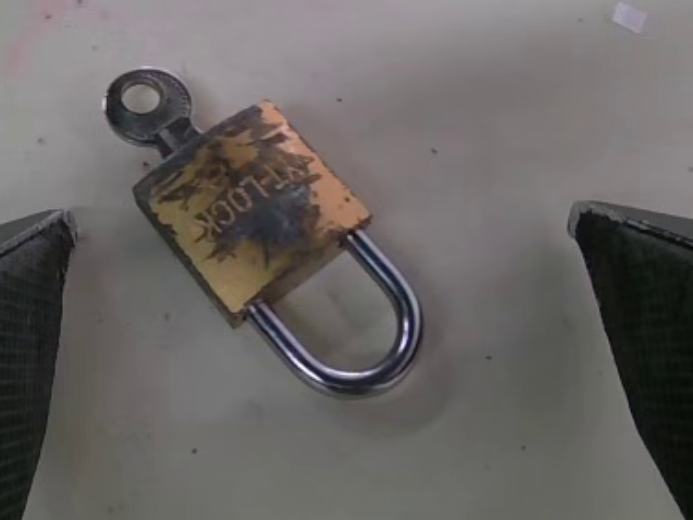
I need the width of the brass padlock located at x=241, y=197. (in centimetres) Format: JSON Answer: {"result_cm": 2.4}
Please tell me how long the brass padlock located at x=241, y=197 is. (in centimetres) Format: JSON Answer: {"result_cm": 6.2}
